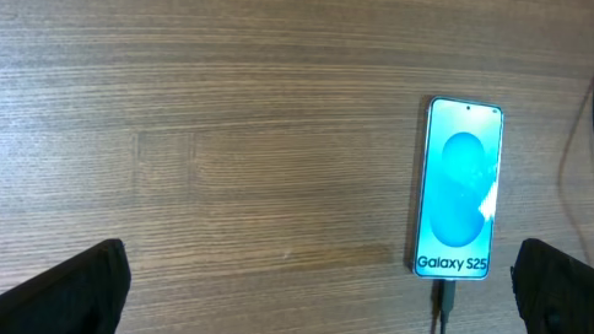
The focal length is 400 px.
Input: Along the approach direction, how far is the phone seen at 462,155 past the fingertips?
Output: About 213 millimeters along the axis.
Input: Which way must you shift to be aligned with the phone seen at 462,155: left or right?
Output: From what I can see, right.
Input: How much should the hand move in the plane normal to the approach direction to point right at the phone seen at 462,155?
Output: The gripper should go 114 millimeters right and 99 millimeters down.
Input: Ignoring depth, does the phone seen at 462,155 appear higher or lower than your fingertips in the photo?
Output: In the photo, the phone seen at 462,155 appears higher than the fingertips.
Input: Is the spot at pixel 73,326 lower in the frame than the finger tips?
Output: Yes.
